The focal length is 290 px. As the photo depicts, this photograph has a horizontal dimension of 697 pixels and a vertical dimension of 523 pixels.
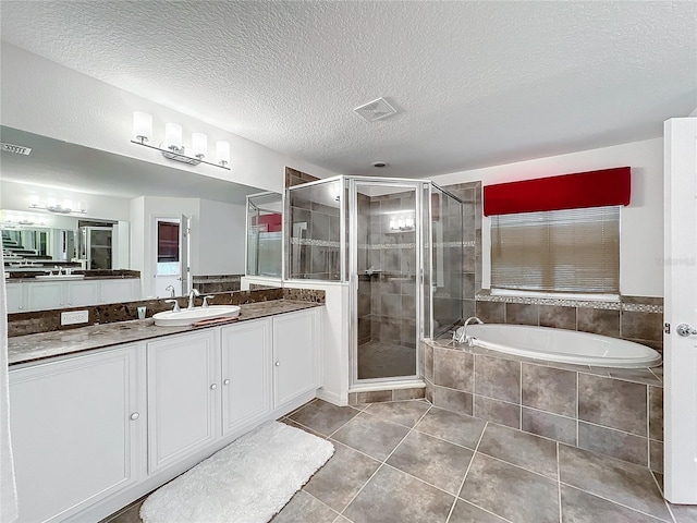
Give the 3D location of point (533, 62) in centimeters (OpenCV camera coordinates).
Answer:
(100, -108, 159)

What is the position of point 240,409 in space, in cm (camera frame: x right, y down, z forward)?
(-74, 101, 200)

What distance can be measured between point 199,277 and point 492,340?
9.72ft

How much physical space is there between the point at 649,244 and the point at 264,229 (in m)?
3.56

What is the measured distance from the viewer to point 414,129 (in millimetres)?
2414

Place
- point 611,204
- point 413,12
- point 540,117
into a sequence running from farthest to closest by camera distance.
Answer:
1. point 611,204
2. point 540,117
3. point 413,12

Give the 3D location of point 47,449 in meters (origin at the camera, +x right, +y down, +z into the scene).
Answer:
(-1.27, 0.79, 1.24)

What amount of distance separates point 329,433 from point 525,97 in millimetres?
2675

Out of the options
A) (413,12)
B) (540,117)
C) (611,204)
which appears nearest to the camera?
(413,12)

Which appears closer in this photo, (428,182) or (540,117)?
(540,117)

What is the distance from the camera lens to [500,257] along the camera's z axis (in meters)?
3.35

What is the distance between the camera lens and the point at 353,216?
2.72m

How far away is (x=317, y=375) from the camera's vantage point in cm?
266

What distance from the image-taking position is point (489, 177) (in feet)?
11.2

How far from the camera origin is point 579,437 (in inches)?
77.9

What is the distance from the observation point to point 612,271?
111 inches

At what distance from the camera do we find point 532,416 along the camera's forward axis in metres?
2.12

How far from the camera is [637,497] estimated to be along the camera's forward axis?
156 cm

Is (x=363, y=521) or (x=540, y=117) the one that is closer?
(x=363, y=521)

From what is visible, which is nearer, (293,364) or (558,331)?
(293,364)

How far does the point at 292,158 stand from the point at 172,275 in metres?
1.64

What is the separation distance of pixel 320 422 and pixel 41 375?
1.69m

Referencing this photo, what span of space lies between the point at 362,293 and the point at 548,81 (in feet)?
6.73
